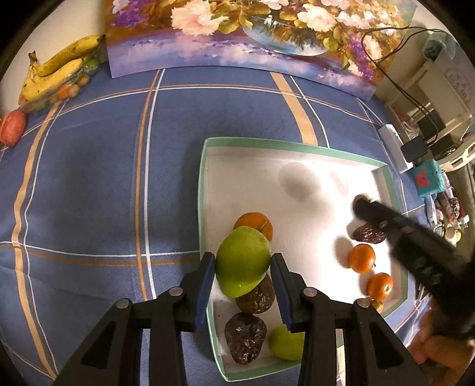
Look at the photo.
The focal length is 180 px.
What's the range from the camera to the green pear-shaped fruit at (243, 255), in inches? I'd say 4.4 inches.
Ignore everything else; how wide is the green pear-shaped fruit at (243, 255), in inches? Around 1.4 inches across.
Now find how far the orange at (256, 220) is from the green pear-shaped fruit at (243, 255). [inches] Just about 1.7 inches.
